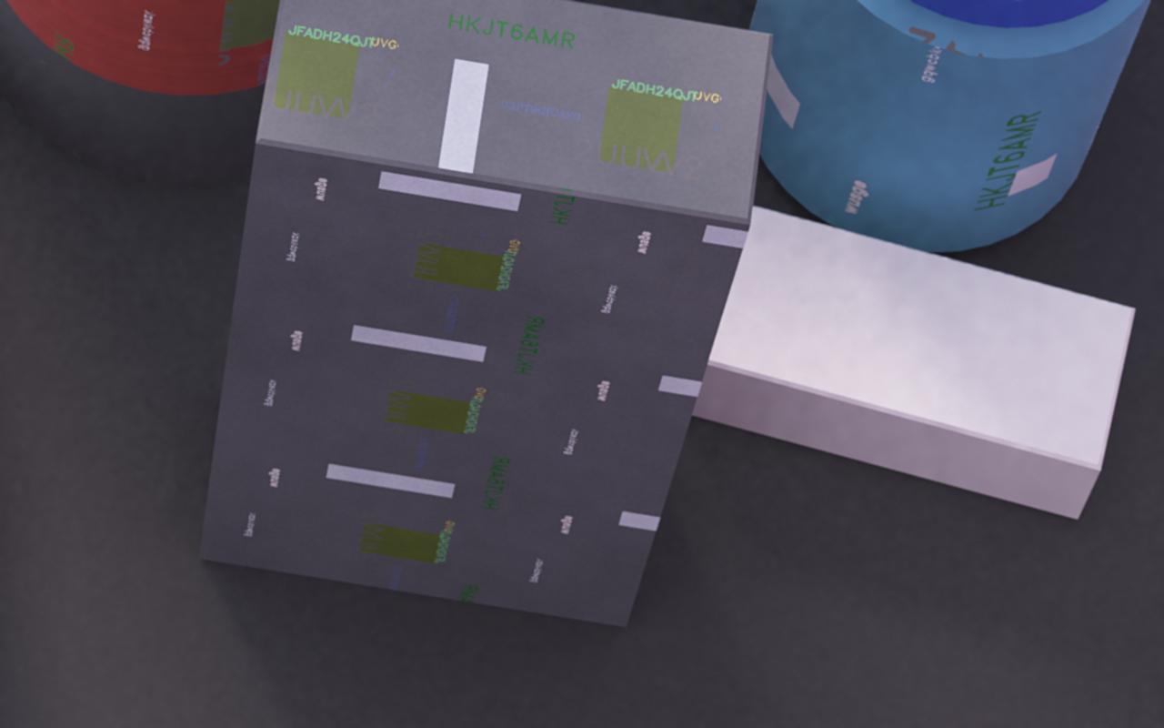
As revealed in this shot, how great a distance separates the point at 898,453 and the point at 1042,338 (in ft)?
0.130

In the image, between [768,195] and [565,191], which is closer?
[565,191]

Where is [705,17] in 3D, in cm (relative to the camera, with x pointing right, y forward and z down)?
(2.8, 121.5, -7.8)

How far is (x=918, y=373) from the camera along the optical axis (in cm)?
115.1

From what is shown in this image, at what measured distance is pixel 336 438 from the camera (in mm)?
1080

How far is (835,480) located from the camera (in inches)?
45.87

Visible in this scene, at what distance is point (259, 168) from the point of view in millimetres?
989

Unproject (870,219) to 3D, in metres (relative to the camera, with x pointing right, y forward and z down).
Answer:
(0.063, 1.179, -0.032)

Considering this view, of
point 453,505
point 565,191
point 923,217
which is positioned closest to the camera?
point 565,191

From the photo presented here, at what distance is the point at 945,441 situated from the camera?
1151 millimetres

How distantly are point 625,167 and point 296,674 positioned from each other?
0.613ft

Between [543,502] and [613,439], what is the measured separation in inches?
1.35

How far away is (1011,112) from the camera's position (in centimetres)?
113.4

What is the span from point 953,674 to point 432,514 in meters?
0.123

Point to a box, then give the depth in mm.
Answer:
(917,363), 1152 mm

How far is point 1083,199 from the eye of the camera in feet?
3.955

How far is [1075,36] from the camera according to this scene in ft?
3.661

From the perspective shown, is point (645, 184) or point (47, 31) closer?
point (645, 184)
